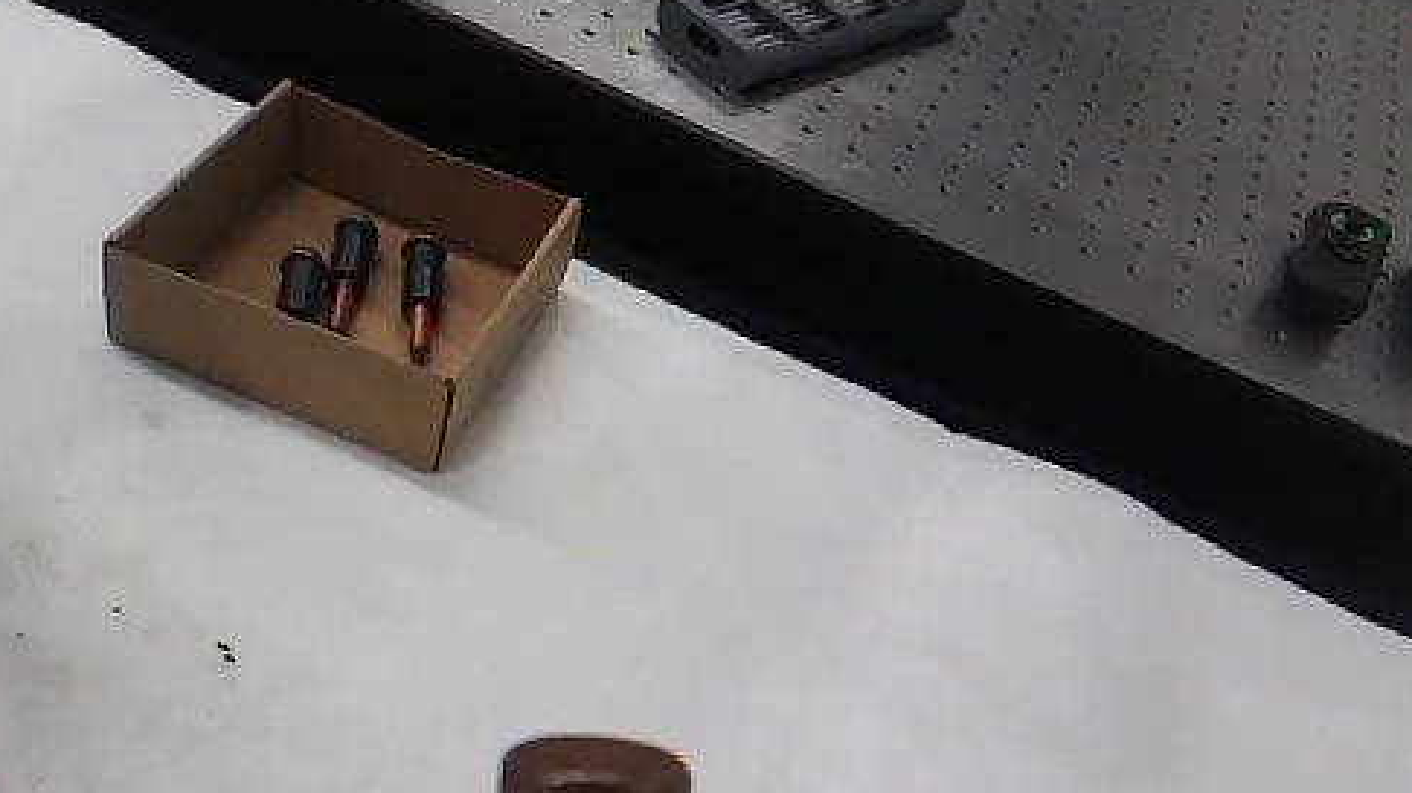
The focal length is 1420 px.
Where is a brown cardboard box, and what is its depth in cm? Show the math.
Location: (190, 268)
Endpoints: (161, 195), (518, 343)
Size in pixels = sqrt((518 - 161)^2 + (343 - 195)^2) = 386 px
Actual size ≈ 15.5 cm
Distance = focal length * actual size / size in pixels = 1420 * 15.5 / 386 = 57.0 cm
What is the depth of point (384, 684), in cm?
50.5
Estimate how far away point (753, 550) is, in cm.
58.7
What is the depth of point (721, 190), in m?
0.693
